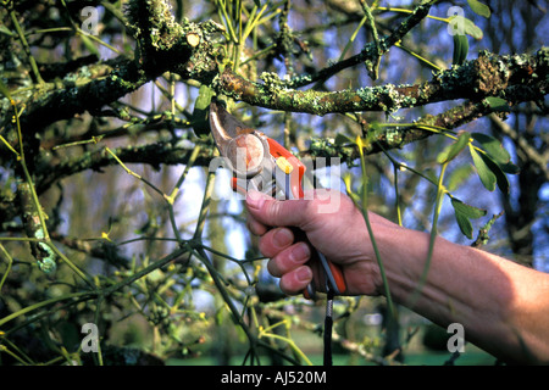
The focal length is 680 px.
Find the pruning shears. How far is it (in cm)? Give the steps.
Pixel: (266, 176)
Endpoints: (215, 102), (344, 290)
Span in the image = √((344 − 215)² + (290 − 102)²) = 228 px
Physical span ≈ 20.3 cm
Distance from the camera = focal length × physical span ÷ span in the image = 680 × 20.3 ÷ 228 = 60.5 cm
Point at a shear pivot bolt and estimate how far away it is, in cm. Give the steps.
Pixel: (245, 152)
Endpoints: (243, 171), (249, 134)
Span in the image = √((249 − 243)² + (171 − 134)²) = 37 px
Physical span ≈ 3.3 cm
Distance from the camera = focal length × physical span ÷ span in the image = 680 × 3.3 ÷ 37 = 60.6 cm
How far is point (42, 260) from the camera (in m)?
0.631
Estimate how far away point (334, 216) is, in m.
0.568
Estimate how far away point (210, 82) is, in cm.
55.5
